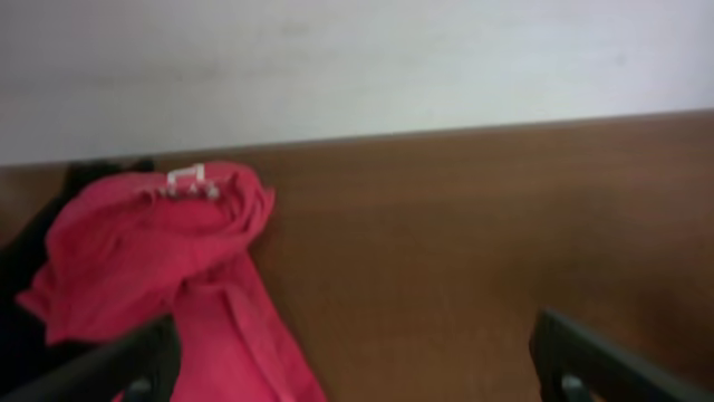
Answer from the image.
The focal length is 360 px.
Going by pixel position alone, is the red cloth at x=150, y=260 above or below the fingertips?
above
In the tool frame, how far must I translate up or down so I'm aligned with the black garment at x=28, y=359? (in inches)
down by 7.7 in
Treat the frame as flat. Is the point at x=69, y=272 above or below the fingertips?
above
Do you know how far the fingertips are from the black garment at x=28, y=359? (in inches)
15.2 in
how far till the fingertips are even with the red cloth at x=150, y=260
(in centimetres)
21.1 cm
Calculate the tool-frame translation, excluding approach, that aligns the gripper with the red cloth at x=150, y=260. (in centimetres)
left by 19.7 cm / down by 12.8 cm
